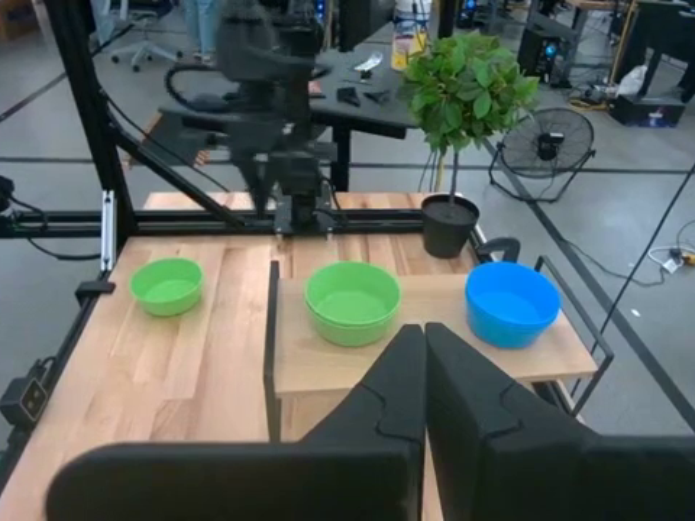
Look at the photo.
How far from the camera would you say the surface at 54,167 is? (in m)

2.864 meters from the camera.

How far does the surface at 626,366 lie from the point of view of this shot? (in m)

1.814 meters from the camera.

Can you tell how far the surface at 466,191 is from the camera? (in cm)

The surface at 466,191 sits about 288.8 centimeters away.

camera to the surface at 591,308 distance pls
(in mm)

About 2071 millimeters.

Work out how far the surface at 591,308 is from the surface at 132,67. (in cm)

Estimated: 426.5 centimeters.

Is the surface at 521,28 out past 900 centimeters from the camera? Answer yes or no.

no

